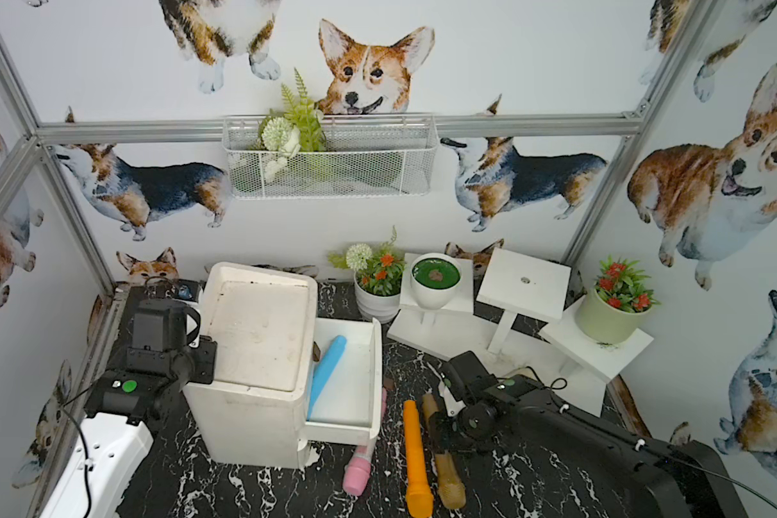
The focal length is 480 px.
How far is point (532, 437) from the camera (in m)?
0.61
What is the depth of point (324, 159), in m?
0.86
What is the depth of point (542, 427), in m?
0.59
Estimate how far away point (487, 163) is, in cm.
103.2
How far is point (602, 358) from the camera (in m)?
0.90
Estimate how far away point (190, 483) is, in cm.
90.4
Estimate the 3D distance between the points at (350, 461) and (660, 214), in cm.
77.7
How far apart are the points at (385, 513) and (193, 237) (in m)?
0.72
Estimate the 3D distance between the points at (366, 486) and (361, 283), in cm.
44.1
